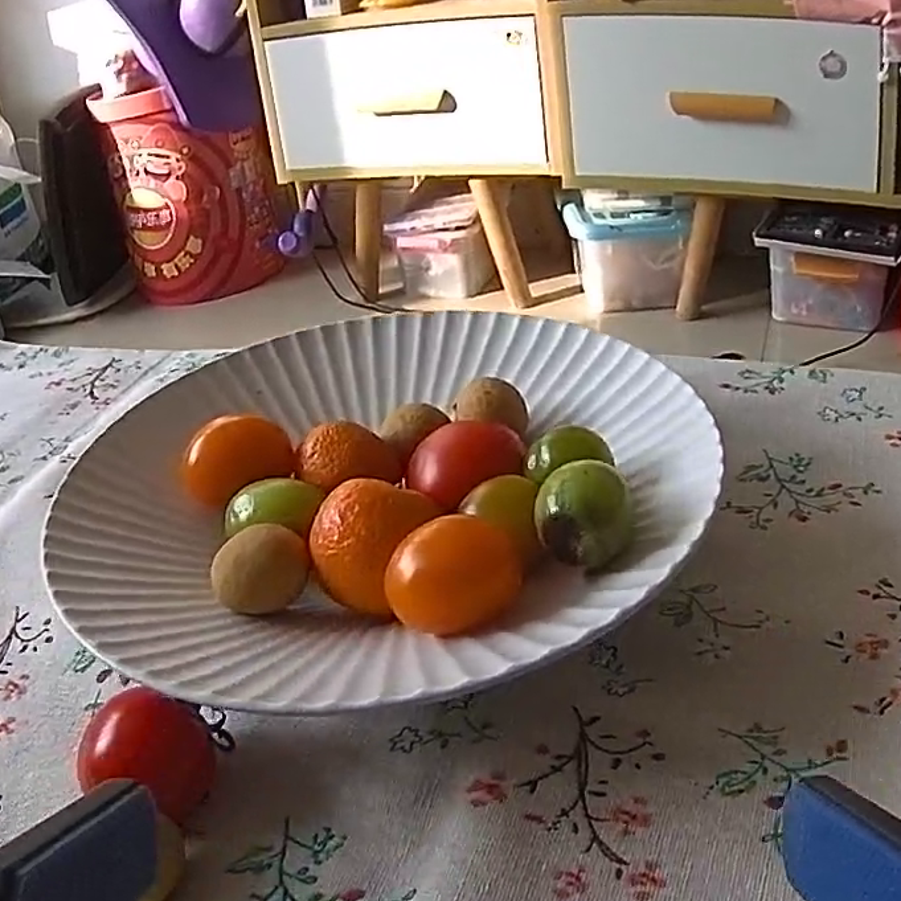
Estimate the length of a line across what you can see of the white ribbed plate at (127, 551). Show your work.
Physical size ~ 19.9 cm
Edge pixels: (44, 547), (721, 474)
Apparent size = sqrt((721 - 44)**2 + (547 - 474)**2) = 681 px
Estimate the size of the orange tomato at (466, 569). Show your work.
Physical size ~ 3.5 cm
Edge pixels: (387, 596), (518, 552)
Apparent size = sqrt((518 - 387)**2 + (596 - 552)**2) = 138 px
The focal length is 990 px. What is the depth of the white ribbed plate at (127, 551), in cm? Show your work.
Depth = focal length * physical size / apparent size = 990 * 19.9 / 681 = 28.9 cm
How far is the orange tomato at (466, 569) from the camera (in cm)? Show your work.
Depth = focal length * physical size / apparent size = 990 * 3.5 / 138 = 25.1 cm
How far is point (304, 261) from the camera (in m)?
1.46
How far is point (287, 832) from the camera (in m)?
0.24
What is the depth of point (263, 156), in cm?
136.8
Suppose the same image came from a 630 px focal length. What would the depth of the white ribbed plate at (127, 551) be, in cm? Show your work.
Depth = focal length * physical size / apparent size = 630 * 19.9 / 681 = 18.4 cm
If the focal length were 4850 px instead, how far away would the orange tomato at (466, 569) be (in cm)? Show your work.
Depth = focal length * physical size / apparent size = 4850 * 3.5 / 138 = 123.0 cm
